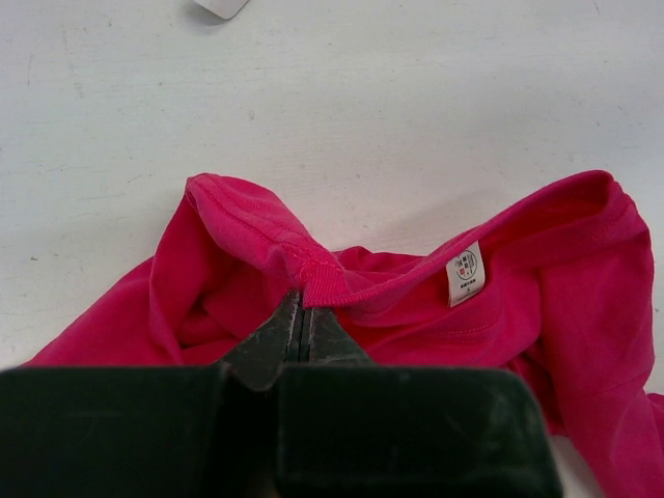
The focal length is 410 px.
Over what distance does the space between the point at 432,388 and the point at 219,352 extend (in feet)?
0.715

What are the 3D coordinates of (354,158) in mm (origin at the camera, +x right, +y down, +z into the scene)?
(22, -70, 301)

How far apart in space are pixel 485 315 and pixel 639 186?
0.741ft

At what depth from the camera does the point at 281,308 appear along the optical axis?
121mm

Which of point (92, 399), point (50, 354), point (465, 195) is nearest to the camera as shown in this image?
point (92, 399)

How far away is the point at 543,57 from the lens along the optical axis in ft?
1.164

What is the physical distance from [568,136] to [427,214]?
149 millimetres

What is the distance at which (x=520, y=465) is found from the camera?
0.030 m

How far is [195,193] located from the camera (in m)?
0.206

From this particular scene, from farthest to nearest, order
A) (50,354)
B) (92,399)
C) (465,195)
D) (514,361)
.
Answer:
1. (465,195)
2. (514,361)
3. (50,354)
4. (92,399)

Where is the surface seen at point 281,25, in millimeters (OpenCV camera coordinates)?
(-34, -182, 323)

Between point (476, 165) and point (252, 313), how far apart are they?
8.11 inches

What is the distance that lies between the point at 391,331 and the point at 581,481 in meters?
0.179

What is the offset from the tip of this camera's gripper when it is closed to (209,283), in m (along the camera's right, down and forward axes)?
(-0.062, 0.001, 0.090)

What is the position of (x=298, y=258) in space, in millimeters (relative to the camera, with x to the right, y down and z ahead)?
(-9, 2, 148)

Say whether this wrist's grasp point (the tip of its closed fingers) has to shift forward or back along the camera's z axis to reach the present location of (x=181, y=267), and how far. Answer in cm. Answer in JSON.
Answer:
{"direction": "forward", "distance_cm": 8.0}

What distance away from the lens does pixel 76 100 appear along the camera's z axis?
281 mm

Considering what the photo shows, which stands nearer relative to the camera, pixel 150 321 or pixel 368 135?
pixel 150 321

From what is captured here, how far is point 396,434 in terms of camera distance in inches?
1.23

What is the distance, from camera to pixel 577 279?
240mm

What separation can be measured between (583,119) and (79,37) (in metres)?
0.405

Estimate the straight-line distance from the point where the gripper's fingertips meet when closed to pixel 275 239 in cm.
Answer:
3.0

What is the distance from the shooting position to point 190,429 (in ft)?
0.113

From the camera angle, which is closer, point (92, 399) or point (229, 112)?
point (92, 399)

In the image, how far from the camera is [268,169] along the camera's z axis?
28.8 centimetres

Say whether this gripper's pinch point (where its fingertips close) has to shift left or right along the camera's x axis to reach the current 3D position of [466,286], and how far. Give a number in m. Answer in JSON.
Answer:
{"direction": "right", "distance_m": 0.081}

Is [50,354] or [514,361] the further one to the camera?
[514,361]
